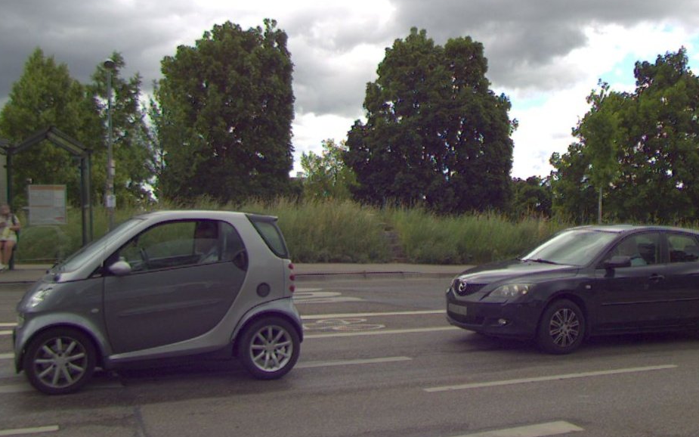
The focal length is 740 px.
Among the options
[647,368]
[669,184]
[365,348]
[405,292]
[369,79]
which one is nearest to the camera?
[647,368]

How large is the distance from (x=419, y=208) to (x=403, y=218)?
2.67m

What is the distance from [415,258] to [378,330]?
9.90 metres

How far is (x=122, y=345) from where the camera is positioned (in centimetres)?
657

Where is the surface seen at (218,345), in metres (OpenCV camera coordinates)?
(-1.21, 1.14, 6.97)

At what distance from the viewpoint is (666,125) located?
3074cm

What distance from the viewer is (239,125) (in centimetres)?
3046

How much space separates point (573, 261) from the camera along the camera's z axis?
28.2 ft

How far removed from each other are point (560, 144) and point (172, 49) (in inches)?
704

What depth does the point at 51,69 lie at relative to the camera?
118 feet

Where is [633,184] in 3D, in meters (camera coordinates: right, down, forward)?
(12.24, -1.41, 31.40)

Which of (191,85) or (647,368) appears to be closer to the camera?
(647,368)

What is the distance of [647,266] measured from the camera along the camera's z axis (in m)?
8.86

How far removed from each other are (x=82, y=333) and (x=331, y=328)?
3488mm

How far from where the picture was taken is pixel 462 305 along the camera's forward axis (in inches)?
344

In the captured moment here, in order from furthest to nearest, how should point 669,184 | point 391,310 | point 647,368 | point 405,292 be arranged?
point 669,184 > point 405,292 > point 391,310 > point 647,368

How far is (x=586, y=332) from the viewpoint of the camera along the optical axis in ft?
29.9

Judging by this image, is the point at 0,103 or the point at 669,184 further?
the point at 0,103

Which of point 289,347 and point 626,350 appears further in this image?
point 626,350

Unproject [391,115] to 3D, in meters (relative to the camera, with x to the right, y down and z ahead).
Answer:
(1.75, -4.13, 31.06)

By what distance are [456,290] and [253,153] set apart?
2620cm

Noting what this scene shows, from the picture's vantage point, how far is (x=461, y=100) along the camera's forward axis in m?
30.3

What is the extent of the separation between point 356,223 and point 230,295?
14.9m
